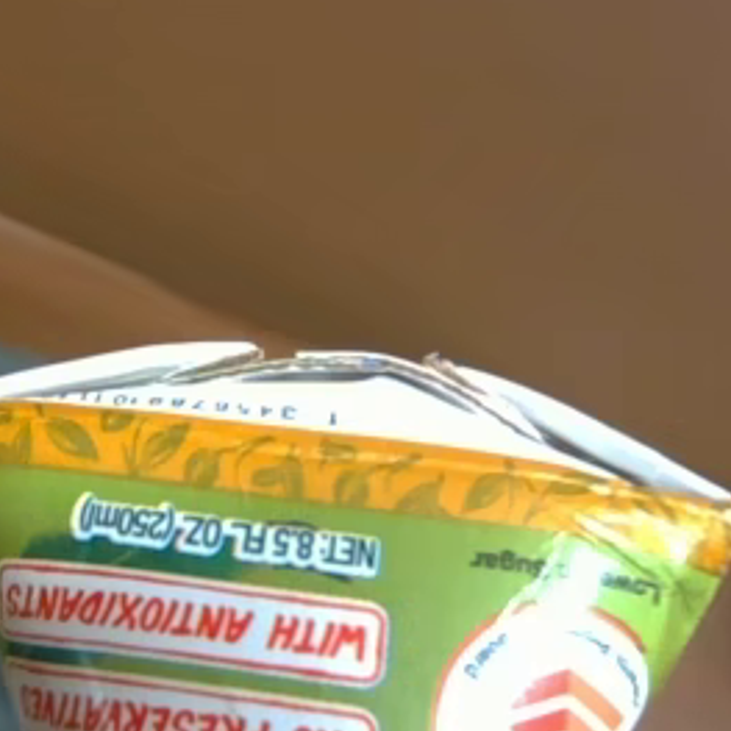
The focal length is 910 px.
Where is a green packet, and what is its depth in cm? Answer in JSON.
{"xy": [348, 573], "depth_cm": 6.4}
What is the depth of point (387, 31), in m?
0.506
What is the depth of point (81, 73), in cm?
61.2
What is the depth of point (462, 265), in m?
0.607
